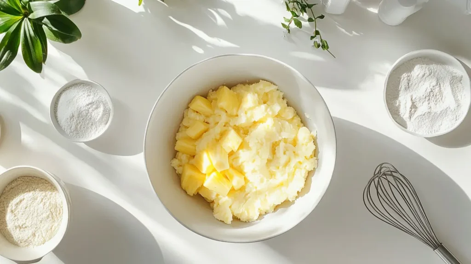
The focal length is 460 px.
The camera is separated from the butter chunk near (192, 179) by 0.54m.
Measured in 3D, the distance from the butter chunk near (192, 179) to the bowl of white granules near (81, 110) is 0.17m.
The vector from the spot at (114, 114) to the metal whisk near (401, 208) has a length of 0.40m.
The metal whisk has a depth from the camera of 0.60m.
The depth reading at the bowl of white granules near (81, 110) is 0.59m.
